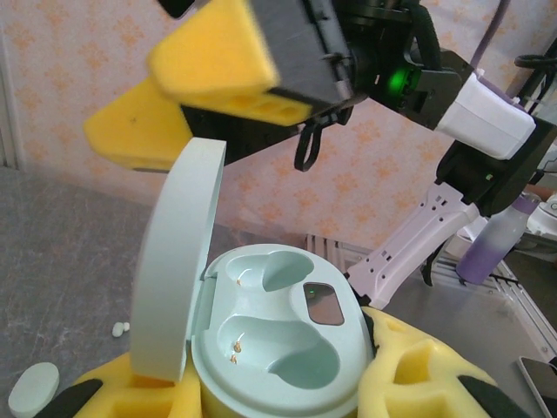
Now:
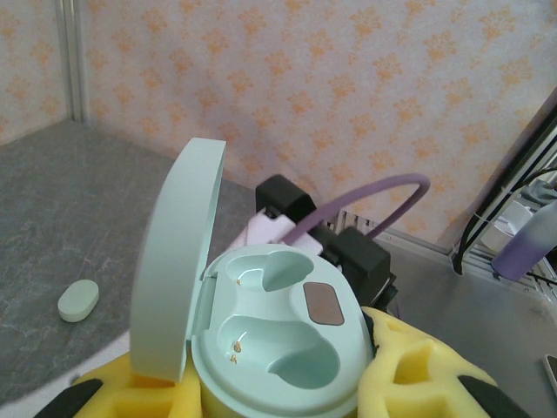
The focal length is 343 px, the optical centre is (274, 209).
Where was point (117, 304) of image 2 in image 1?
hidden
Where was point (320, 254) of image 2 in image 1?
hidden
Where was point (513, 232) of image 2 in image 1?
[472, 237]
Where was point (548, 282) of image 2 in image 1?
[507, 280]
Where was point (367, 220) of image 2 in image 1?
[336, 242]
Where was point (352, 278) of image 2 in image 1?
hidden
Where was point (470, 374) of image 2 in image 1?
on the gripper
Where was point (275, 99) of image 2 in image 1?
hidden
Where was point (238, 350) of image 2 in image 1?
moved
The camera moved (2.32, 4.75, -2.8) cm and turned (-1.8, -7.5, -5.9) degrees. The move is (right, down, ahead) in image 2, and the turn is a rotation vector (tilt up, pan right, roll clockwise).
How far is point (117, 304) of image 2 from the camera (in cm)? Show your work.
Same point in image 1: hidden, so can't triangulate
Depth by eye ~ 50.3 cm
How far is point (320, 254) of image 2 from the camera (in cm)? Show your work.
Same point in image 1: hidden, so can't triangulate
Depth by eye ~ 19.7 cm
